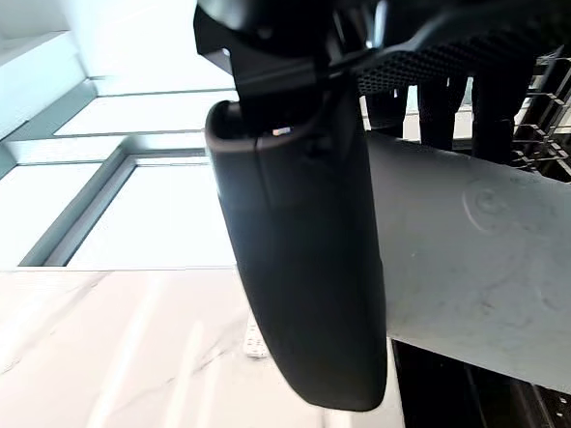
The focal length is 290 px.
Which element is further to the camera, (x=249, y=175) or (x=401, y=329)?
(x=401, y=329)

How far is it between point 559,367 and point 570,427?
1.195 feet

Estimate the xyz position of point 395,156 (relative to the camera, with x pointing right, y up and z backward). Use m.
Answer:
(0.034, 0.018, -0.089)

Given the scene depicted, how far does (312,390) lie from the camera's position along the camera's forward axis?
0.07 metres

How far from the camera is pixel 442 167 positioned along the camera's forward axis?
8.3 cm

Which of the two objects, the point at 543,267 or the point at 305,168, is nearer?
the point at 305,168

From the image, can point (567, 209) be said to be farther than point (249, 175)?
Yes

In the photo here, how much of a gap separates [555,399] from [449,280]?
15.85 inches

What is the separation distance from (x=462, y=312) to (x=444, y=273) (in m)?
0.01

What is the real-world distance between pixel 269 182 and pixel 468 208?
0.06 metres

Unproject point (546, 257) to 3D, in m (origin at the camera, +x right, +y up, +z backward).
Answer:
(0.070, -0.012, -0.074)

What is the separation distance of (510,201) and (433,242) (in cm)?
2.3

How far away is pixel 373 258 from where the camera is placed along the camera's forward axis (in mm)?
60

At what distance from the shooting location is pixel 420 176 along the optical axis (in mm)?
83

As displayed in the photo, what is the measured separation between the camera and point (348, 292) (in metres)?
0.06

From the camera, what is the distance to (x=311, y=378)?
71 mm

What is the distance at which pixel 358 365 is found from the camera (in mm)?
69

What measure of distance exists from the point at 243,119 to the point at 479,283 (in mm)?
76

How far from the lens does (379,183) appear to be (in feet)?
0.28

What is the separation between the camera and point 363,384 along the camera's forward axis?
0.233ft

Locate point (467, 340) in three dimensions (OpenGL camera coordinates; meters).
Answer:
(0.054, -0.037, -0.083)
